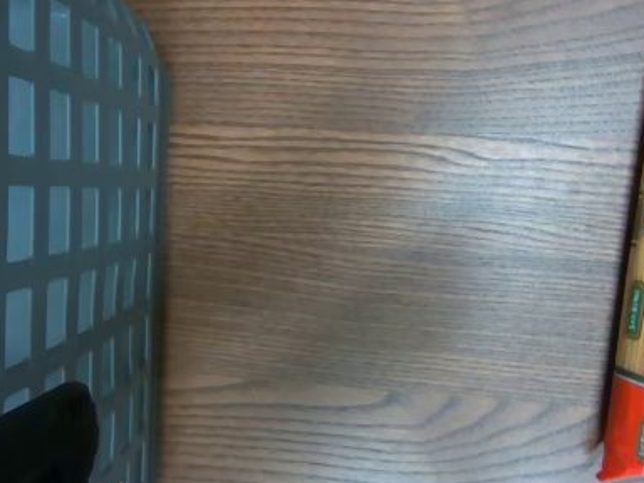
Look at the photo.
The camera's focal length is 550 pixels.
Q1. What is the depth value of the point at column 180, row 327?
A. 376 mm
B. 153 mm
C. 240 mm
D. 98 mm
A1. A

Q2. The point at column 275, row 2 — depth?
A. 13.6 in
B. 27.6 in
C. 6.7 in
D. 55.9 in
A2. A

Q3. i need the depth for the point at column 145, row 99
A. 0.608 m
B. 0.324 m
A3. B

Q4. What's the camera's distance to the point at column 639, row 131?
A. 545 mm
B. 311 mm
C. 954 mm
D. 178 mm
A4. B

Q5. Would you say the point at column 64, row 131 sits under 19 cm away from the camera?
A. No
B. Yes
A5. A

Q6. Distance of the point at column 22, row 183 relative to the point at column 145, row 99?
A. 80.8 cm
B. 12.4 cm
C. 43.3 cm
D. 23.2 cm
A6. B

